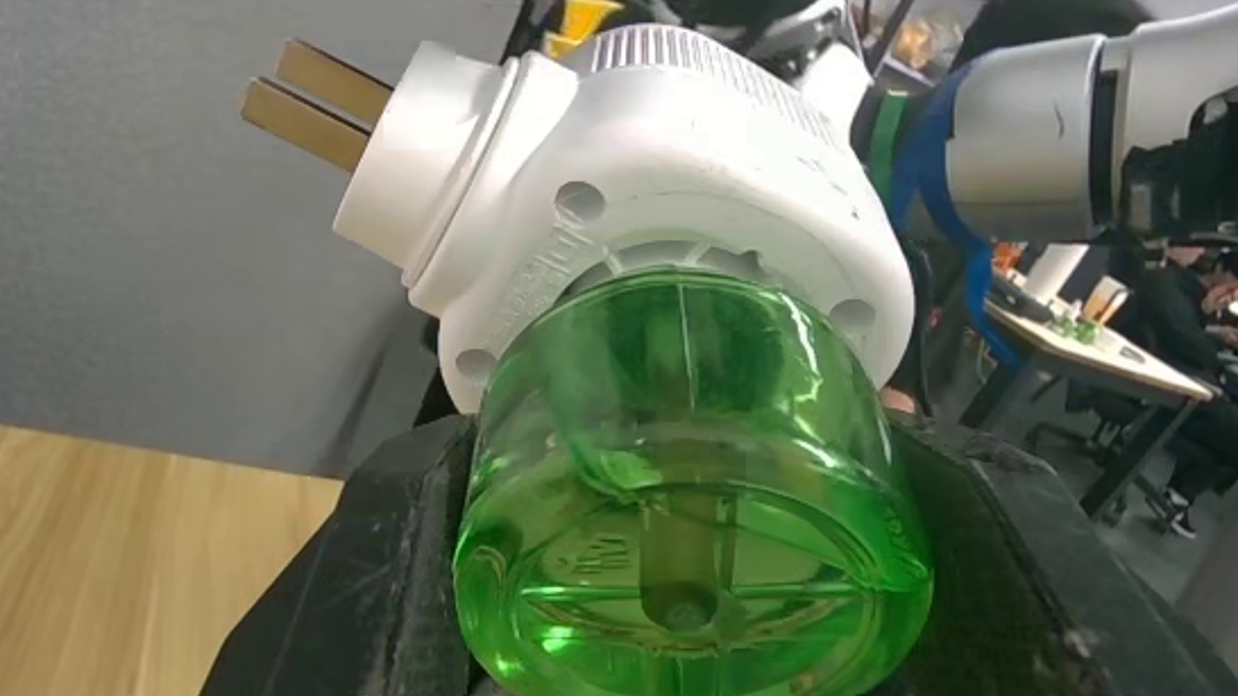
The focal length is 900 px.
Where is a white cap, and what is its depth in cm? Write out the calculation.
Location: (411, 175)
Endpoints: (375, 252), (468, 60)
Span in pixels = √((468 - 375)² + (252 - 60)²) = 213 px
Physical span ≈ 2.6 cm
Distance from the camera = focal length · physical span / span in pixels = 900 · 2.6 / 213 = 11.0 cm
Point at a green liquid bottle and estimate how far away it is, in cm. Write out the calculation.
Location: (694, 554)
Endpoints: (475, 471), (926, 547)
Span in pixels = √((926 - 475)² + (547 - 471)²) = 457 px
Physical span ≈ 4.0 cm
Distance from the camera = focal length · physical span / span in pixels = 900 · 4.0 / 457 = 7.9 cm
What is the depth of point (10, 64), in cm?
56.4
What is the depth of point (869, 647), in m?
0.08
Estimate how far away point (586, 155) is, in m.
0.10
